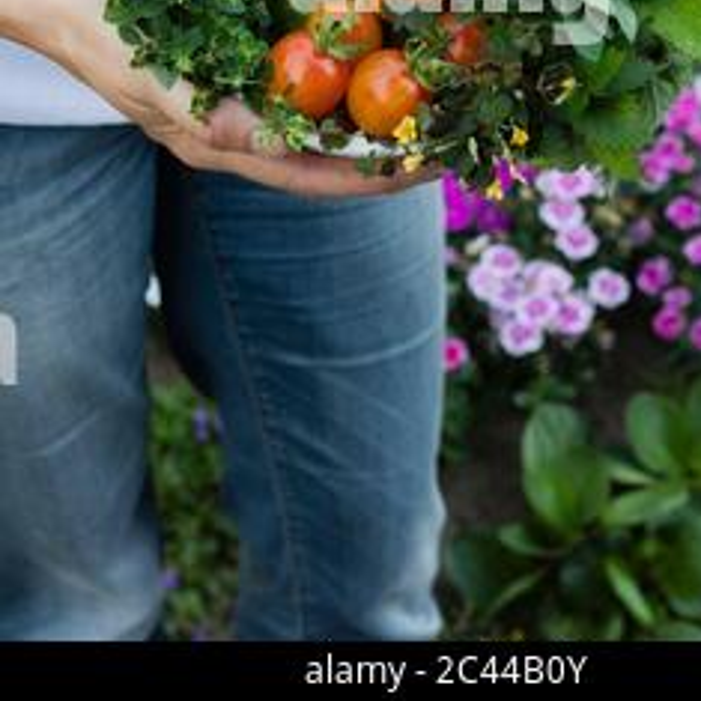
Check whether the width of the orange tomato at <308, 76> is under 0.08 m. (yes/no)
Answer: Yes
